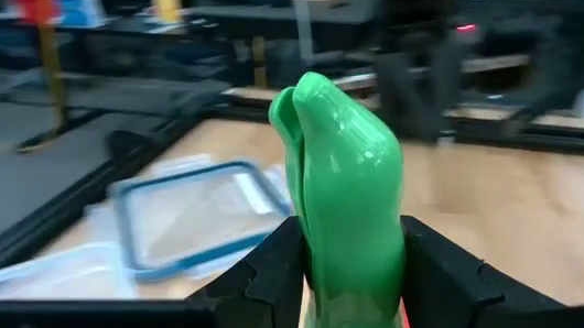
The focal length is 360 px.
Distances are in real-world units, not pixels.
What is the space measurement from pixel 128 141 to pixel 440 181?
0.448 meters

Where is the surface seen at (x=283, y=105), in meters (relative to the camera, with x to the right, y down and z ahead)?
(-0.002, -0.015, 0.091)

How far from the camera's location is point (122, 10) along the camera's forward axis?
2.506 m

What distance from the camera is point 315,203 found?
0.267 ft

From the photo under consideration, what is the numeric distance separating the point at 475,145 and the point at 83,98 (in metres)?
3.724

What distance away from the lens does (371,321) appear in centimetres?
8.4

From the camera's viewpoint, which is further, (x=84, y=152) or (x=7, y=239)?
(x=84, y=152)

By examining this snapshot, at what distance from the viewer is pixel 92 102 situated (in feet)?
11.011

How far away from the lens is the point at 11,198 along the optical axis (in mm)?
2014

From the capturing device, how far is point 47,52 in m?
3.381

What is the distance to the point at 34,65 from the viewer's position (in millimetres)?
3462

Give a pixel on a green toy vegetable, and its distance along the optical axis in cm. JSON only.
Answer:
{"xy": [343, 208], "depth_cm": 7.9}

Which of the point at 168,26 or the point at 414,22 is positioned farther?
the point at 168,26

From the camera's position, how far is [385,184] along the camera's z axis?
7.9 cm

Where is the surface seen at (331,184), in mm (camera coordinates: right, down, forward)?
(9, 5, 79)

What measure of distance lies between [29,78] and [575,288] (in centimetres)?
433.1

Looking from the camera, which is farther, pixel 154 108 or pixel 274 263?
pixel 154 108
